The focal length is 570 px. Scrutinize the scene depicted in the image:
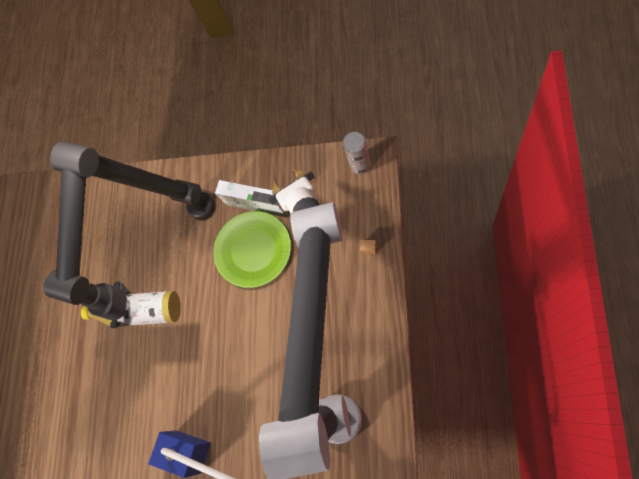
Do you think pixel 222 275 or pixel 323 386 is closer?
pixel 323 386

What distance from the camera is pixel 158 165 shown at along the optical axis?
5.049ft

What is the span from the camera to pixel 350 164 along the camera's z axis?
1388 millimetres

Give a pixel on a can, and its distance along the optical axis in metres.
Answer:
(357,152), 1.304 metres

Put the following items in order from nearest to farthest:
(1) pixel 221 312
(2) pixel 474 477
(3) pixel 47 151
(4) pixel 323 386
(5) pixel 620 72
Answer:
(4) pixel 323 386, (1) pixel 221 312, (2) pixel 474 477, (5) pixel 620 72, (3) pixel 47 151

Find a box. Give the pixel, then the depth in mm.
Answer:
(248, 198), 1366 mm

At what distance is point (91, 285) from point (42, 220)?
1.918 feet

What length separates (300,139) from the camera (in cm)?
242.1

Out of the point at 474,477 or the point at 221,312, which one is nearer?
the point at 221,312

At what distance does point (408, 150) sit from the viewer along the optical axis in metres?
2.318

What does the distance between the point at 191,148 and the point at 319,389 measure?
1.850 m

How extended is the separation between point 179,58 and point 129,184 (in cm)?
171.5

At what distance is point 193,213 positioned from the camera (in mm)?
1439

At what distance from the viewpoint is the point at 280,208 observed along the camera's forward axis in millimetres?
1369

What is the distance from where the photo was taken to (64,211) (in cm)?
98.1

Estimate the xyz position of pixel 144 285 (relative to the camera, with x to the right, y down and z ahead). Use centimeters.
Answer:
(-44.2, 11.7, 144.5)

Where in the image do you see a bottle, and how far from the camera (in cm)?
(146, 309), 121.0 cm

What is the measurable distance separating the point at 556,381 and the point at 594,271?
395 millimetres

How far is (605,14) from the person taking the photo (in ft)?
7.648

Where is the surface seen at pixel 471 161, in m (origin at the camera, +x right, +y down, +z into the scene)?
(0.600, -0.309, 2.256)

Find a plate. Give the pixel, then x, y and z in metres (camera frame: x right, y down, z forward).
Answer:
(252, 248), at (-0.167, 0.023, 1.416)
